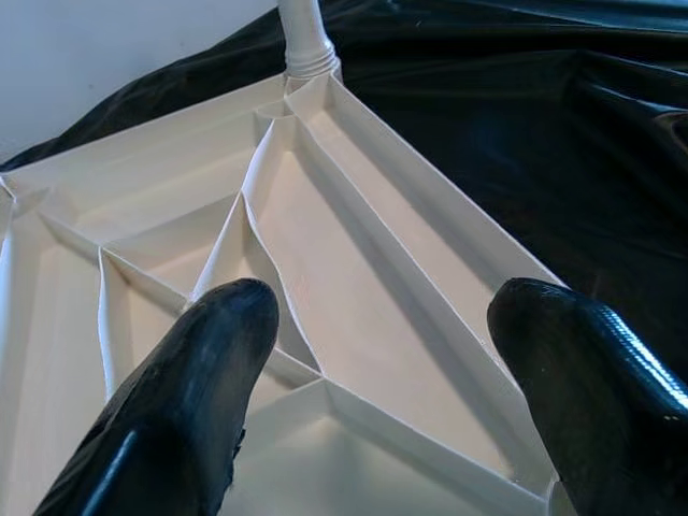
(1) Looking at this photo, what's the depth of the spot at pixel (314, 363), in cm? Just the number.
Solution: 18.8
(2) The upturned tabletop near (355, 321) is how far from the camera, in cm? Just the number.
Solution: 20.6
(3) Please report the distance between the lens and the spot at pixel (206, 485). Measure in cm. Just the number.
Solution: 6.6
(4) Estimate depth: the spot at pixel (228, 464). Measure in cm. Just the number.
Solution: 7.5
(5) Please report the distance between the lens and the spot at pixel (601, 339). Measure in cm. Just the number.
Solution: 6.7
(6) Compare the depth of the spot at pixel (102, 244) and the spot at pixel (577, 328); which is closer to the camera?
Solution: spot at pixel (577, 328)
(7) Depth estimate for the spot at pixel (115, 281), please. Measure in cm. Just the number.
Solution: 23.1
